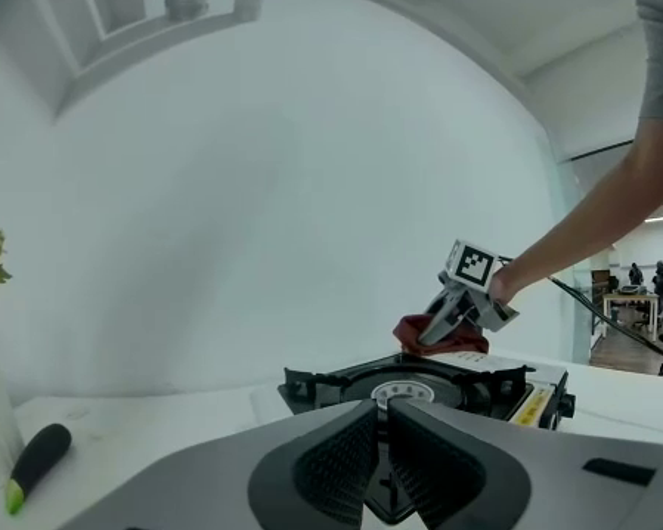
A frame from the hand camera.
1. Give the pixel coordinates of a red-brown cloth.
(442, 338)
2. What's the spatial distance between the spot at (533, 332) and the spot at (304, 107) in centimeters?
140.2 cm.
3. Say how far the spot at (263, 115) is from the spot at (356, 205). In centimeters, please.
34.3 cm.
